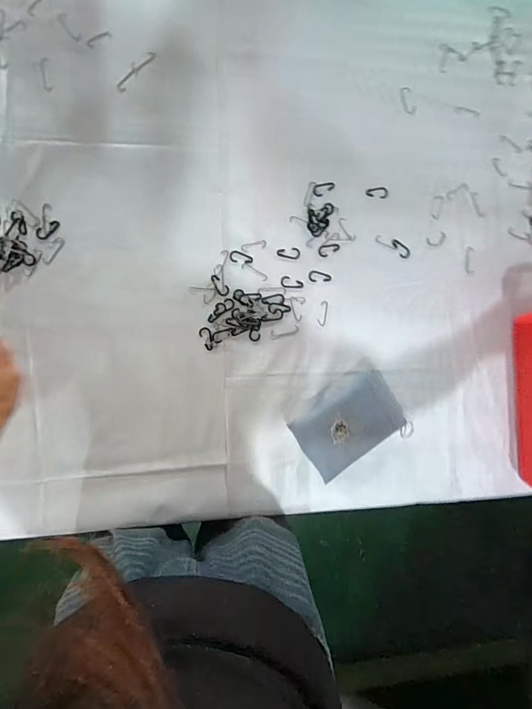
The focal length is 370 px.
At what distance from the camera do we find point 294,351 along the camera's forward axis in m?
0.594

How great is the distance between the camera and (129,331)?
0.558 m

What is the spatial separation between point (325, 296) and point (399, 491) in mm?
346

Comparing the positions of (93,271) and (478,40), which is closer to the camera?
(93,271)

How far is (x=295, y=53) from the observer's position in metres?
0.591

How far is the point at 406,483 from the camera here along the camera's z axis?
61.4 centimetres

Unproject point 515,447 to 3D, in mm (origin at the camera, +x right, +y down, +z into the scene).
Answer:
(439, 164, 645)

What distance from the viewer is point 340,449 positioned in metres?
0.568

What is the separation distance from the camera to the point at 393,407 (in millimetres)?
600

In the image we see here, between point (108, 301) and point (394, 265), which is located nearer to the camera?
point (108, 301)

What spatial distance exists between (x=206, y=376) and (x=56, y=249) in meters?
0.293

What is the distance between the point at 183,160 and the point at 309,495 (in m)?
0.566

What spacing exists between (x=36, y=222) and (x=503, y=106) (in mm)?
791

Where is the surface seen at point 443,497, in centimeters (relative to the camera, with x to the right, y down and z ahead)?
(30.3, 24.4, 62.8)

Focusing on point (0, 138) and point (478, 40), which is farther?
point (478, 40)

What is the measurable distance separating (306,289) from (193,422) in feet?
0.913

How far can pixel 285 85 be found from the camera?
1.947 ft

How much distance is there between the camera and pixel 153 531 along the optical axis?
56.2cm

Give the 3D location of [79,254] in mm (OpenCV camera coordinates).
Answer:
(-279, -150, 550)

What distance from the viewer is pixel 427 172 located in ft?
2.030

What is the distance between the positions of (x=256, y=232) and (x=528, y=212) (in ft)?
1.589
